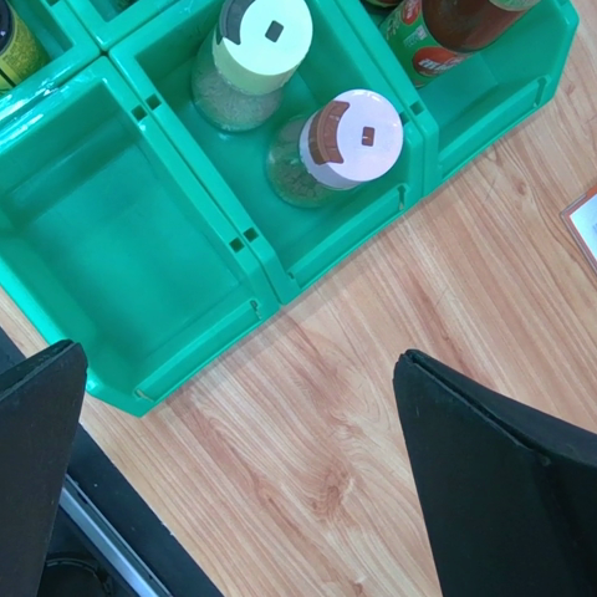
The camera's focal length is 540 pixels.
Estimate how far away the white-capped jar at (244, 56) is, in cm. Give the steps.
Actual size ~ 4.6 cm
Edge pixels: (210, 38), (289, 79)
Size in pixels = sqrt((289 - 210)**2 + (79 - 38)**2) = 89 px
Depth = focal length * actual size / size in pixels = 540 * 4.6 / 89 = 27.9 cm
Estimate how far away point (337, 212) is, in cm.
37.4
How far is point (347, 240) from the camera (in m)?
0.353
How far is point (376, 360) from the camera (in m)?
0.405
